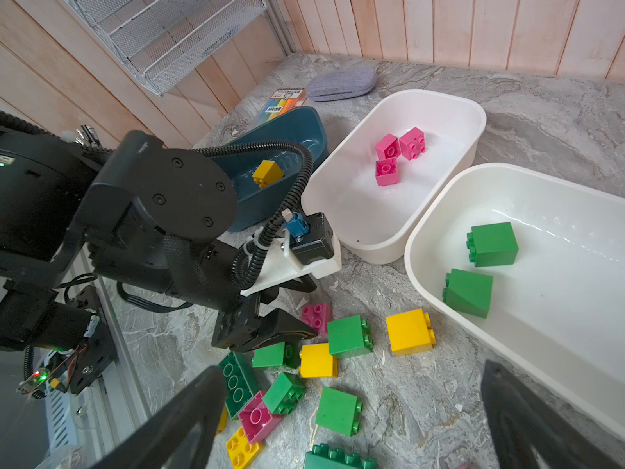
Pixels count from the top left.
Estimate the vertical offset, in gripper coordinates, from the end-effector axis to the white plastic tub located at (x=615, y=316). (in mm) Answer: Down: 83 millimeters
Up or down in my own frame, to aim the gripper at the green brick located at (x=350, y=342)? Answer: Down
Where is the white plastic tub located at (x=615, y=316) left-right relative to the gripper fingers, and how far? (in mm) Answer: Right: 242 millimeters
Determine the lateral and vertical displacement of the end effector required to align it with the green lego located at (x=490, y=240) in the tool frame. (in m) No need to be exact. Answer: Right: 0.15 meters / down: 0.04 meters
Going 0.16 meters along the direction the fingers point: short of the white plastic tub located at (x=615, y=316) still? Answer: No
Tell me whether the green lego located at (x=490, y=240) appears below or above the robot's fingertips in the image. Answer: Above
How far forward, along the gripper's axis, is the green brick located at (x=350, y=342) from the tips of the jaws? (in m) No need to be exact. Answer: Roughly 0.13 meters
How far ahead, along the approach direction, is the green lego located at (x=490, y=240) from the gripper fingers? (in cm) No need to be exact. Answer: Roughly 18 centimeters
